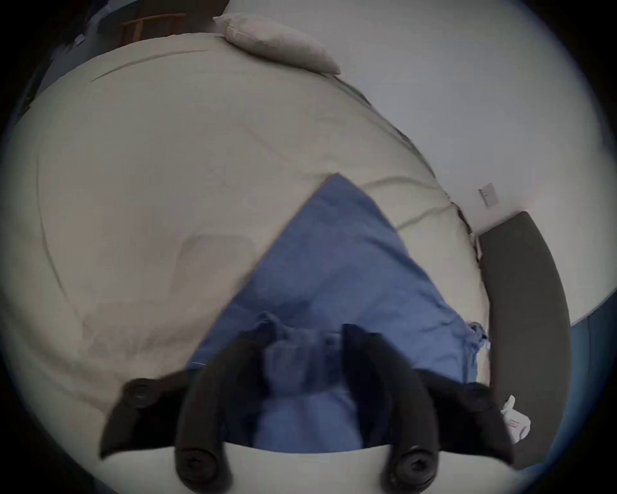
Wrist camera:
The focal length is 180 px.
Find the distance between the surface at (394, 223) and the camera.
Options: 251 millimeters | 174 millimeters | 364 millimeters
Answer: 251 millimeters
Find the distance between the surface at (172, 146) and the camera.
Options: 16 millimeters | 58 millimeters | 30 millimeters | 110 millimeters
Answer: 110 millimeters
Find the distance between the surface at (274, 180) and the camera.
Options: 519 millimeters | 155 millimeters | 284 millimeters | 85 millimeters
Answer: 155 millimeters
